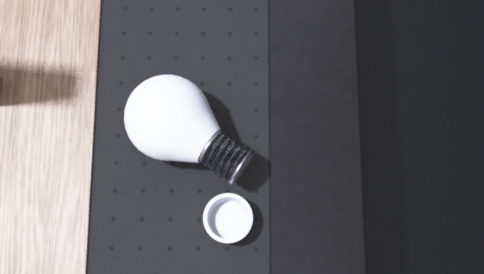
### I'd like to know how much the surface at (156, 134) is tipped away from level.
37 degrees

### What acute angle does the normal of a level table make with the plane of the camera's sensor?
76 degrees

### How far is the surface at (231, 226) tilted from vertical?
90 degrees

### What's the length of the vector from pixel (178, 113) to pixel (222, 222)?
8 cm

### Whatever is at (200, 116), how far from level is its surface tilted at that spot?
40 degrees

